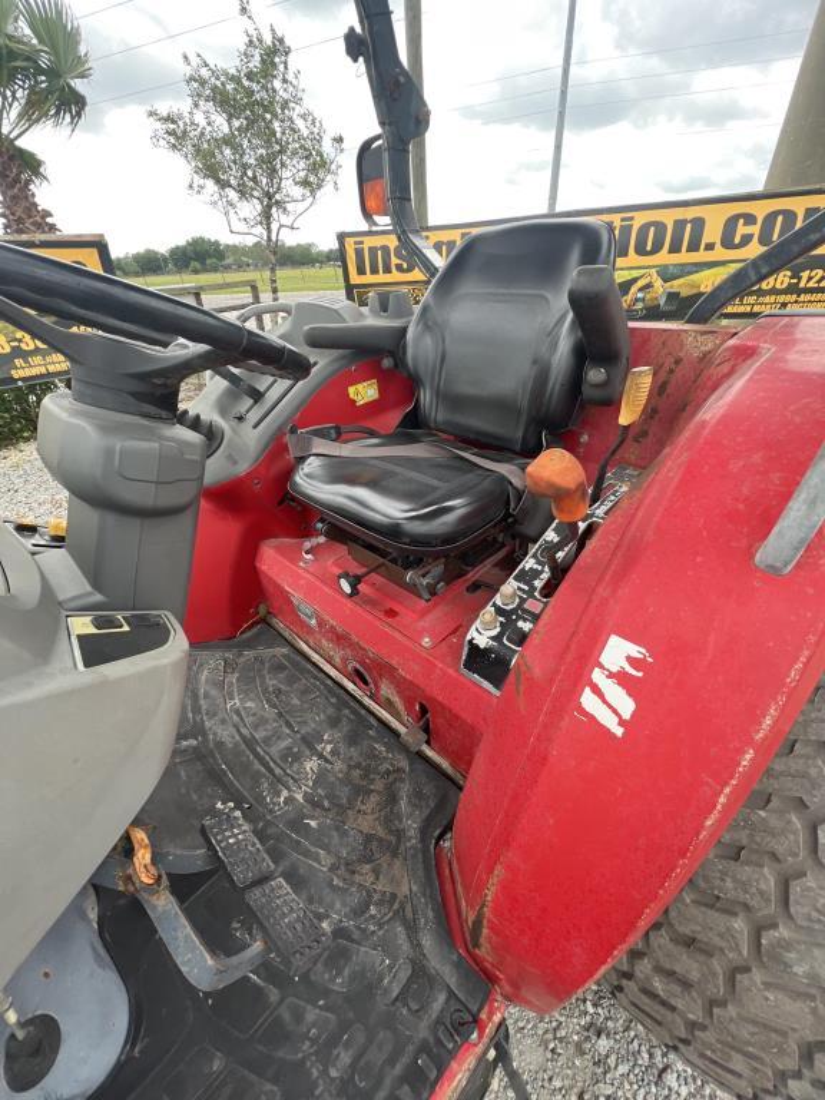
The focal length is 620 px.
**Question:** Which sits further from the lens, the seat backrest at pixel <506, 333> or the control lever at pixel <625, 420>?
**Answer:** seat backrest

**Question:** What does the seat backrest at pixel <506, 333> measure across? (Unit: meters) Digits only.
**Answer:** 0.52

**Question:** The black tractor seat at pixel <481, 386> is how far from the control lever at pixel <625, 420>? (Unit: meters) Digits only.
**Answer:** 0.51

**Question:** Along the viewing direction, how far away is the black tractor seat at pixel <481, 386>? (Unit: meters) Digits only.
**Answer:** 1.41

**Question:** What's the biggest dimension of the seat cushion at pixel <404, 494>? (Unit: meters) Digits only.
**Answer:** 0.41

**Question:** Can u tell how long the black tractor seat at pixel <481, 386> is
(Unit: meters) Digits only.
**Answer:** 0.84

